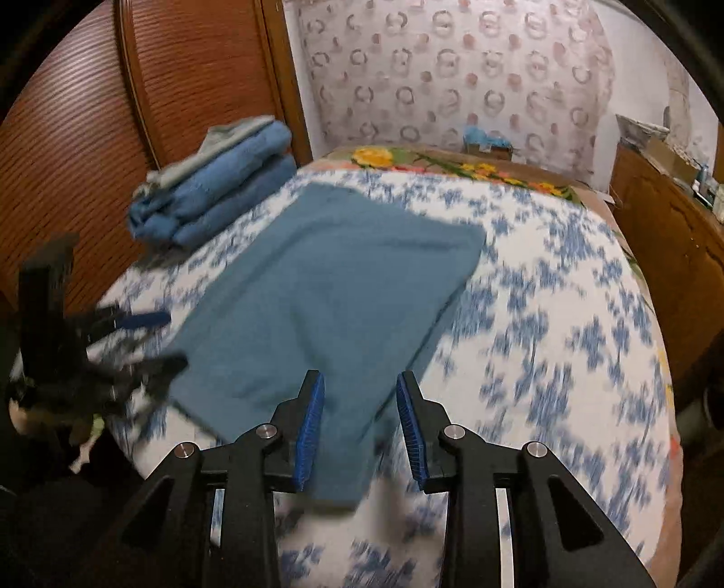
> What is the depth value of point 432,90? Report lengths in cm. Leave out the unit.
146.3
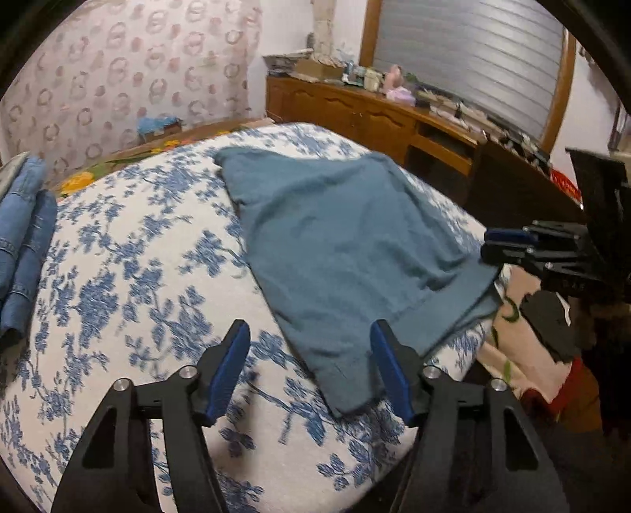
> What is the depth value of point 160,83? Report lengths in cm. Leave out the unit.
119.3
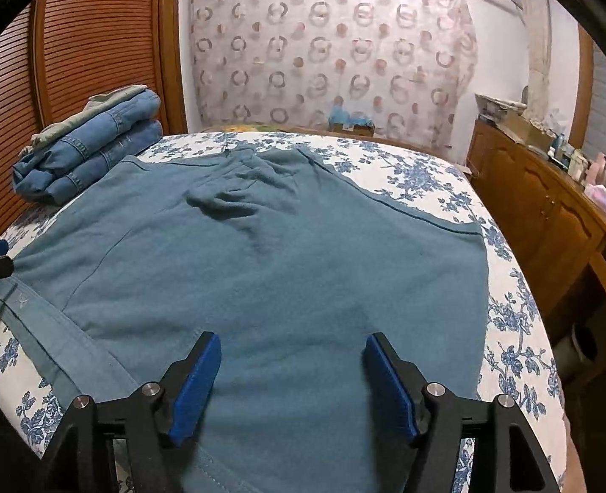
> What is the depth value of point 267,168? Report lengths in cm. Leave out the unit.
26.8
